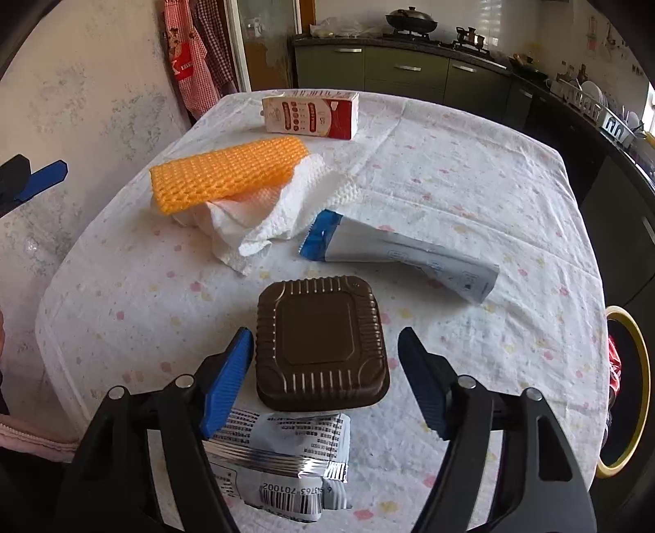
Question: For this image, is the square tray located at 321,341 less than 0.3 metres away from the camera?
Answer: Yep.

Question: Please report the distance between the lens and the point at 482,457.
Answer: ~0.041 metres.

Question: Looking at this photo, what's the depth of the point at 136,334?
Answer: ~0.140 metres.

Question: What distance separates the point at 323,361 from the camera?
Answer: ~0.103 metres.

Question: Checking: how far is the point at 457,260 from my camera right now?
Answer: ~0.124 metres.

